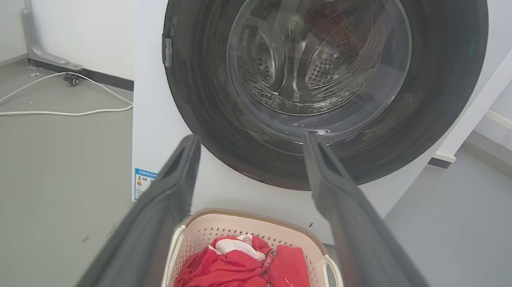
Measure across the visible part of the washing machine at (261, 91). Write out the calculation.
Actual size ≈ 58.1 cm
Edges: (134, 91), (475, 91)
Apparent size = 475 - 134 = 341 px
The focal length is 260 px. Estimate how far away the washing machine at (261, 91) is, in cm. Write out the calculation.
Distance = focal length · actual size / apparent size = 260 · 58.1 / 341 = 44.3 cm
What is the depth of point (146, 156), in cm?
56.6
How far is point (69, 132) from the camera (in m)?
0.839
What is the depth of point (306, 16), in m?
0.435
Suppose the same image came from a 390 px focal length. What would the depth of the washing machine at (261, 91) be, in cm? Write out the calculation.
Distance = focal length · actual size / apparent size = 390 · 58.1 / 341 = 66.4 cm
